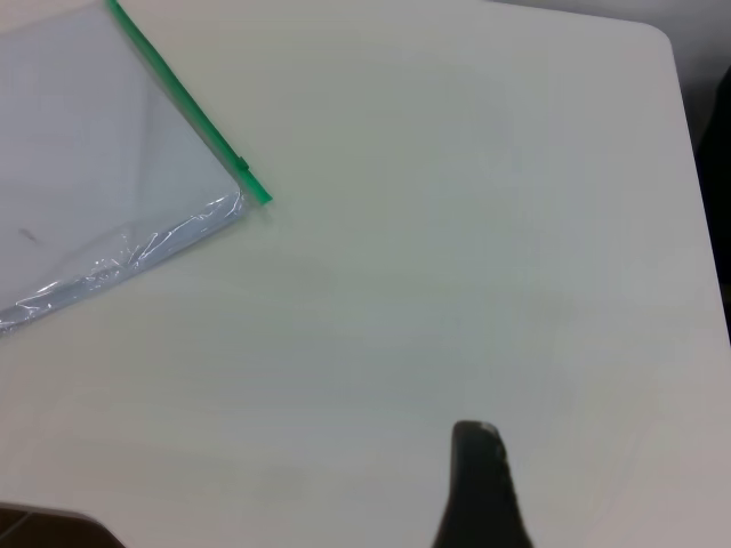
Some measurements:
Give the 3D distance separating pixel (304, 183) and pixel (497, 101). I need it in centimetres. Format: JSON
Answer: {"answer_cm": 20.5}
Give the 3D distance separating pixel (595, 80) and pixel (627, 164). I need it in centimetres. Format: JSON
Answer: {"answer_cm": 10.5}
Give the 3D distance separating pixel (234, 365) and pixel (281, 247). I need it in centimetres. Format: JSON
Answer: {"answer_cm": 10.6}
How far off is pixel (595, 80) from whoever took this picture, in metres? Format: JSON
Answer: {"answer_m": 0.674}
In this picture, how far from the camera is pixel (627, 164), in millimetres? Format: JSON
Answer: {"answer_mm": 622}
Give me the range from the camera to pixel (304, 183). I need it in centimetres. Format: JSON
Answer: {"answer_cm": 58.6}
